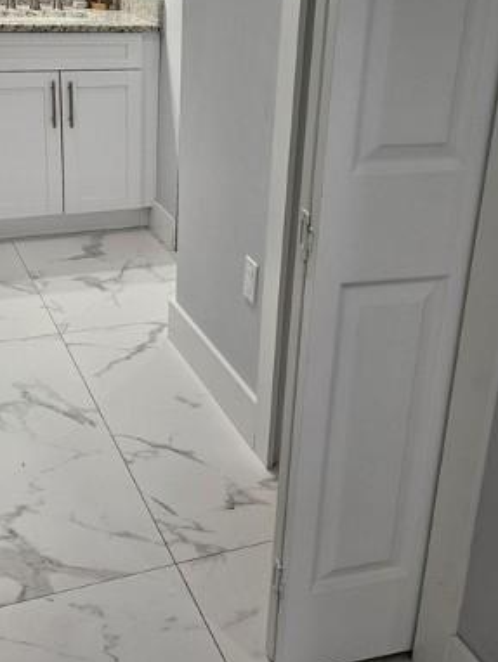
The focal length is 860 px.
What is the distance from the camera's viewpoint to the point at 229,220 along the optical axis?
2.34m

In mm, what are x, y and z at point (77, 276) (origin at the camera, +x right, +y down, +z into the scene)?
(-670, -216, 3341)

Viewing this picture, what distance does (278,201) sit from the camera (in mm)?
1988

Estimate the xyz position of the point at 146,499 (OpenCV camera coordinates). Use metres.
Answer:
(-0.25, 0.41, 2.15)

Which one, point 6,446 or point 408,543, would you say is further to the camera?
point 6,446

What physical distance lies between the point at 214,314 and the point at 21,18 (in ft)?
5.44

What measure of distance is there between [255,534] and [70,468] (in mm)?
523

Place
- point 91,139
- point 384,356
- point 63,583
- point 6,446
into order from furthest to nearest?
point 91,139 > point 6,446 > point 63,583 > point 384,356

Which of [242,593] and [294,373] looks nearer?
[294,373]

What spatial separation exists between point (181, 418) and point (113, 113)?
158cm

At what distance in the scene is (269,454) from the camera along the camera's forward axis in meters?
2.29

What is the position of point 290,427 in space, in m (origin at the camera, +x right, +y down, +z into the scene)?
(0.07, 0.16, 1.49)

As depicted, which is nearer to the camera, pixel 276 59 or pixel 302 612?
pixel 302 612

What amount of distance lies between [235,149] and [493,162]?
1.03 meters

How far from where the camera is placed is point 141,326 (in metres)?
2.98

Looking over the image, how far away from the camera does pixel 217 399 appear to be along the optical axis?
254 cm

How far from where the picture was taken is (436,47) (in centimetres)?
126

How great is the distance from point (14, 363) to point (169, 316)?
0.54 meters

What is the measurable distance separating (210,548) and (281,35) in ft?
3.83

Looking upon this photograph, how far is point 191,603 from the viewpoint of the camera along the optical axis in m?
1.86

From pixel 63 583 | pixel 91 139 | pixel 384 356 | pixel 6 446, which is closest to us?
pixel 384 356

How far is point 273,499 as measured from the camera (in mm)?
2186

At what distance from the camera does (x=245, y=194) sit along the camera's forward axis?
2225mm
